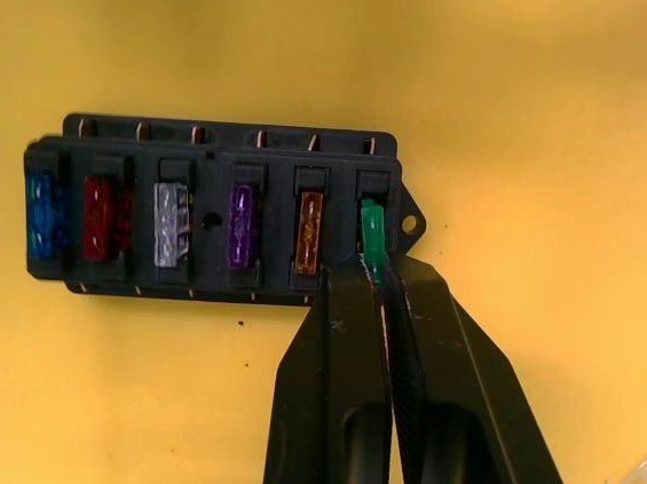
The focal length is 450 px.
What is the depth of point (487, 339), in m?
0.070
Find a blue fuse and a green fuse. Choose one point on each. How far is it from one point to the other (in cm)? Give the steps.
Blue fuse: pixel (48, 200), depth ~ 11.3 cm
Green fuse: pixel (373, 227), depth ~ 9.8 cm
Offset across the image ~ 8.1 cm
Depth offset = 11.3 - 9.8 = 1.5 cm
Straight-line distance = sqrt(offset across the image**2 + depth offset**2) = sqrt(8.1**2 + 1.5**2) = 8.2 cm
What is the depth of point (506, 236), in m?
0.135
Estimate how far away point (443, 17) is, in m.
0.126
